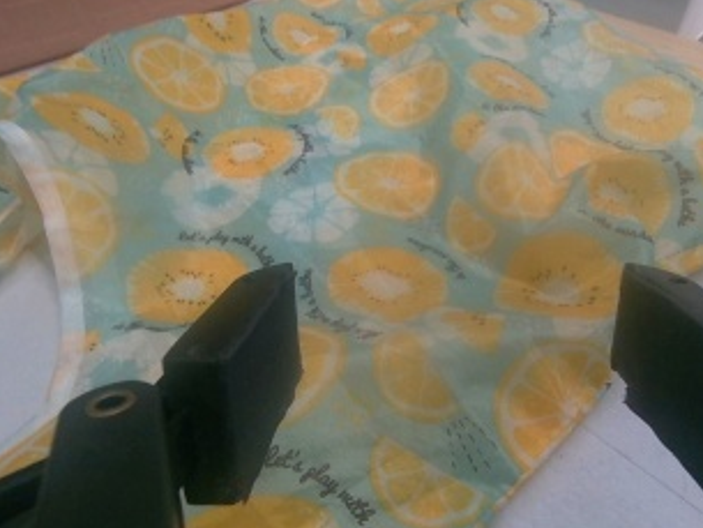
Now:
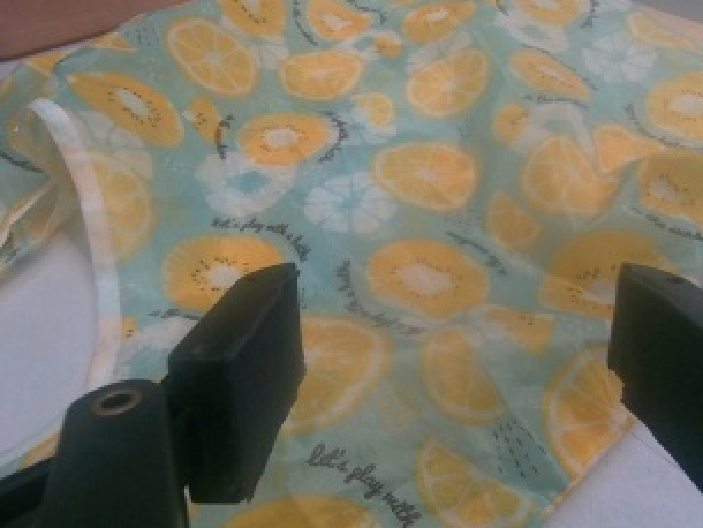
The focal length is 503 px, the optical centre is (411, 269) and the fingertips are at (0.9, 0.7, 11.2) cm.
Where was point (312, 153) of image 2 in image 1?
[277, 166]
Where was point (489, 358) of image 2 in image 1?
[442, 358]
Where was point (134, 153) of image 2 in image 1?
[98, 171]
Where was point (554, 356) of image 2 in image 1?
[504, 354]
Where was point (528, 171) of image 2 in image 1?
[485, 178]
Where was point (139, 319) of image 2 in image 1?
[103, 332]
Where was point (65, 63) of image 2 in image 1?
[29, 85]
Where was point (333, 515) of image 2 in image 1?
[288, 514]
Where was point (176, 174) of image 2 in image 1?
[141, 190]
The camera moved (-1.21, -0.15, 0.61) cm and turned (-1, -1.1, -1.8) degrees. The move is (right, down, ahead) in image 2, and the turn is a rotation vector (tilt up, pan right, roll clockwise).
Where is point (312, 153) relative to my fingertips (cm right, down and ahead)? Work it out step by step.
Same point in image 1: (277, 166)
Lens distortion: small
Without the rotation = (277, 166) rotated by (1, 1.1, 1.8) degrees = (290, 153)
Parallax in x = 290 - 312 = -22 px
Pixels from centre = 290 - 411 = -121 px
Depth = (focal length · move right - pixels from centre · move ahead) / parallax = (503 · (-1.21) - (-121) · 0.61) / (-22) = (-608.63 - (-73.81)) / (-22) = -534.82 / (-22) = 24.3 cm
Right of the camera = (x - centre x) · depth / focal length = (312 - 411) · 24.3 / 503 = -4.8 cm
Down from the camera = (y - centre y) · depth / focal length = (153 - 269) · 24.3 / 503 = -5.6 cm
Offset = (right, down, depth) - fingertips = (-4.8, -5.6, 24.3) - (0.9, 0.7, 11.2) = (-5.7, -6.3, 13.1) cm
Would the fingertips close on that exact spot? no
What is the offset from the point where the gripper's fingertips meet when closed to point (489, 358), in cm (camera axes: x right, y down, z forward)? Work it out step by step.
Same point in image 1: (442, 358)
Lens distortion: small
Without the rotation = (442, 358) rotated by (1, 1.1, 1.8) degrees = (449, 350)
Parallax in x = 449 - 489 = -40 px
Pixels from centre = 449 - 411 = 38 px
Depth = (focal length · move right - pixels from centre · move ahead) / parallax = (503 · (-1.21) - 38 · 0.61) / (-40) = (-608.63 - 23.18) / (-40) = -631.81 / (-40) = 15.8 cm
Right of the camera = (x - centre x) · depth / focal length = (489 - 411) · 15.8 / 503 = 2.5 cm
Down from the camera = (y - centre y) · depth / focal length = (358 - 269) · 15.8 / 503 = 2.8 cm
Offset = (right, down, depth) - fingertips = (2.5, 2.8, 15.8) - (0.9, 0.7, 11.2) = (1.6, 2.1, 4.6) cm
Would the fingertips close on that exact spot? no
